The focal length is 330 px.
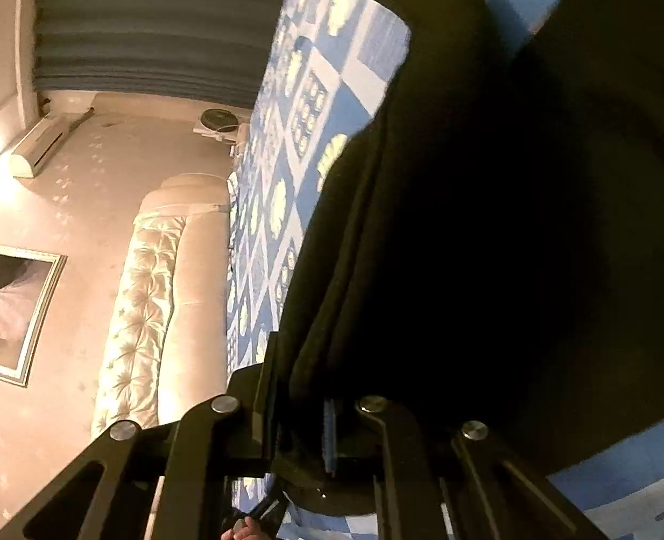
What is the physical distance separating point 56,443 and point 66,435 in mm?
74

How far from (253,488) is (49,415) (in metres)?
1.203

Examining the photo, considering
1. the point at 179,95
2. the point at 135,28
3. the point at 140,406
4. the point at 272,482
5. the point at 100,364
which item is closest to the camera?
the point at 272,482

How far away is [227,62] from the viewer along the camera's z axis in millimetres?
2436

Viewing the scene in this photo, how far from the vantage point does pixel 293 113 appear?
0.670 metres

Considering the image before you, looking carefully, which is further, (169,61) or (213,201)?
(169,61)

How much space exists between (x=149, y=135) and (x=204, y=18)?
47.46 inches

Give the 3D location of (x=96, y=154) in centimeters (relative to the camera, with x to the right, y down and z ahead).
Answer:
(-201.6, -99.9, 221.2)

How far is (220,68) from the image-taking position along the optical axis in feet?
8.105

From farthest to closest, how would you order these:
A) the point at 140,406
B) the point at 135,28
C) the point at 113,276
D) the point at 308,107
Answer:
the point at 135,28
the point at 113,276
the point at 140,406
the point at 308,107

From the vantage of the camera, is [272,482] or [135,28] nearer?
[272,482]

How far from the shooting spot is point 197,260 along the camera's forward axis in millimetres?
1527

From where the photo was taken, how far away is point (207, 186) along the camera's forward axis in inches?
73.45

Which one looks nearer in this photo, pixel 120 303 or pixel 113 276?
pixel 120 303

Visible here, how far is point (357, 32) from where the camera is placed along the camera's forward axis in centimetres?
36.8

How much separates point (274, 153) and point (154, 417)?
1.025 meters

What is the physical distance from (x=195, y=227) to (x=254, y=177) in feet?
2.254

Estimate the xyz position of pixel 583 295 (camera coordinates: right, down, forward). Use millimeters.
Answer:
(118, 13, 121)

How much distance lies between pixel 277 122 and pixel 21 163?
8.102ft

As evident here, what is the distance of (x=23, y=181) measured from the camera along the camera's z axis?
5.772ft

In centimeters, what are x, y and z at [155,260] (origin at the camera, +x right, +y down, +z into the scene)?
(-90.5, -4.5, 153.6)

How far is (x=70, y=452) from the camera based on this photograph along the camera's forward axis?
97.3 centimetres

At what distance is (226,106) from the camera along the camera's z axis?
278.0cm
